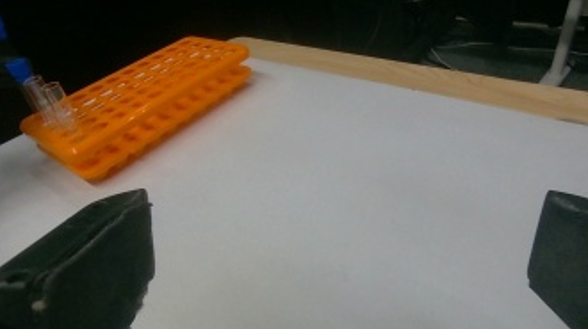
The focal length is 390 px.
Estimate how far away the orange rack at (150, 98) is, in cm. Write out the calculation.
Physical size ≈ 24.1 cm
Edges: (50, 155), (248, 53)
Apparent size = √((248 − 50)² + (155 − 53)²) = 223 px
Depth = focal length × physical size ÷ apparent size = 390 × 24.1 ÷ 223 = 42.1 cm
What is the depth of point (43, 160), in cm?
43.5
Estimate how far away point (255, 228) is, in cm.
30.5
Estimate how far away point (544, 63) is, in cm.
162.6
